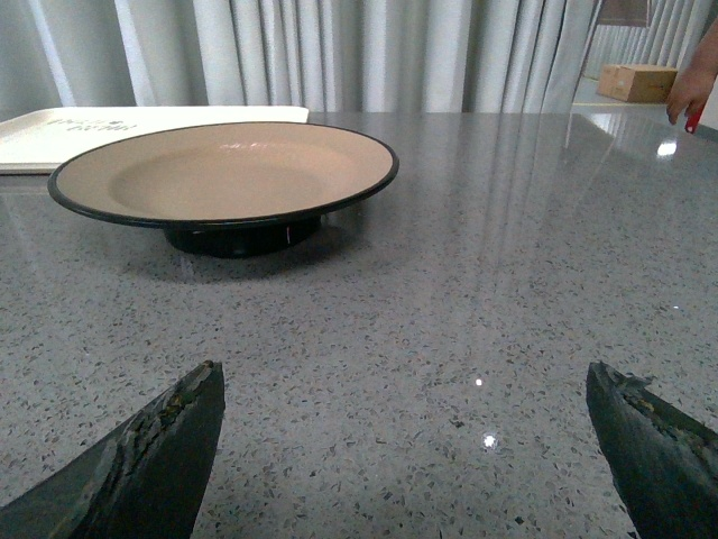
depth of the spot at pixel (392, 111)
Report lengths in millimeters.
727 millimeters
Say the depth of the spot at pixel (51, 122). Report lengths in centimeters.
61.8 centimeters
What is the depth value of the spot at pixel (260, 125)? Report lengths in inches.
15.6 inches
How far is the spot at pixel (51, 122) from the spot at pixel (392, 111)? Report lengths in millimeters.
499 millimeters
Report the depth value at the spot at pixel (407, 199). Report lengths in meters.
0.384 meters
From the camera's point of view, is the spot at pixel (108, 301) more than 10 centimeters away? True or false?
True
